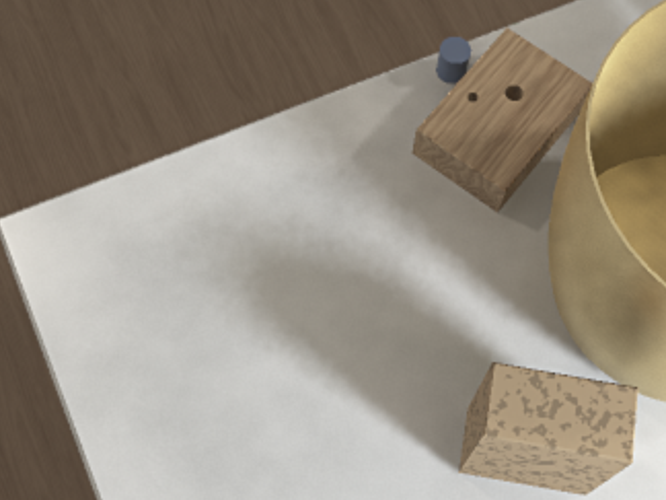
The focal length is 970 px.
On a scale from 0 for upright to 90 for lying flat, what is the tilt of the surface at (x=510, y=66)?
90°
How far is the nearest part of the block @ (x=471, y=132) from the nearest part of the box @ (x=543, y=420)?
4 inches
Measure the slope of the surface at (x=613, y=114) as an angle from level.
83°
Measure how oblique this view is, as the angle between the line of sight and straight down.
24°
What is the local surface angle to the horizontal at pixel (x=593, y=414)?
0°
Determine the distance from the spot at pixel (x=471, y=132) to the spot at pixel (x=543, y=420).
6 inches
